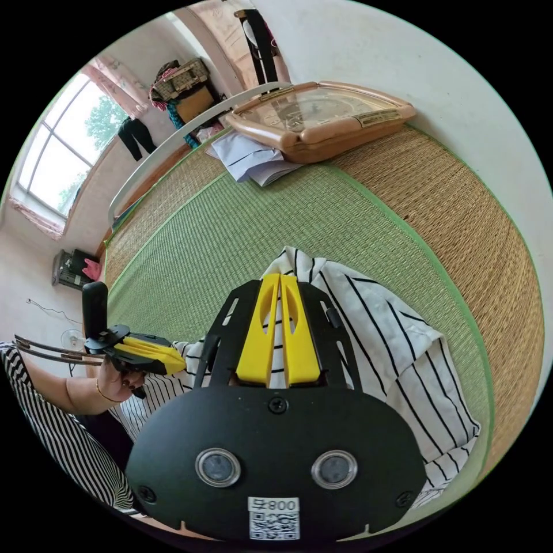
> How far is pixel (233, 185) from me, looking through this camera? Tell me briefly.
Pixel (233, 185) has a depth from the camera of 33.2 centimeters.
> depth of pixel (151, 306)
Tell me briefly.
The z-distance from the camera to pixel (151, 306) is 31.1 centimeters.
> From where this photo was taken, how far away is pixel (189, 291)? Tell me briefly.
In this image, the depth of pixel (189, 291) is roughly 28.5 centimeters.
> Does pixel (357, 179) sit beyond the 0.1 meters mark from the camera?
Yes.
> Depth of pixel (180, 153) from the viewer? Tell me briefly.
The depth of pixel (180, 153) is 161.3 centimeters.
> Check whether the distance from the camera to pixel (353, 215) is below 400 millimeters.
Yes.
